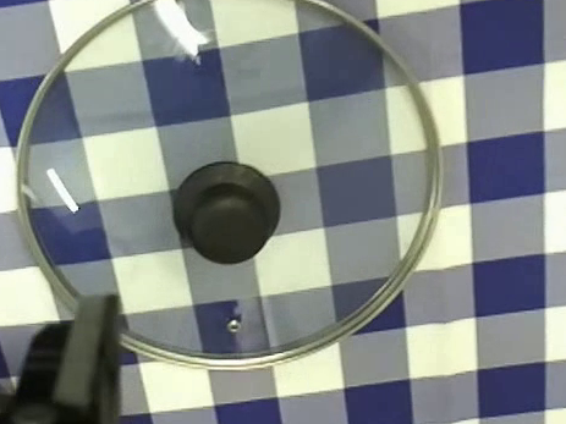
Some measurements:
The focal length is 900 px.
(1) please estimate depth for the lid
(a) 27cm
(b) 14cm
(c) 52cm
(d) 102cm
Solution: (c) 52cm
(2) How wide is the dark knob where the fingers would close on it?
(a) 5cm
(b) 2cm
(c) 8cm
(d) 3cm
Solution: (a) 5cm
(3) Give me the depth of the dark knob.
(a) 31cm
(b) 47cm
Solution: (b) 47cm
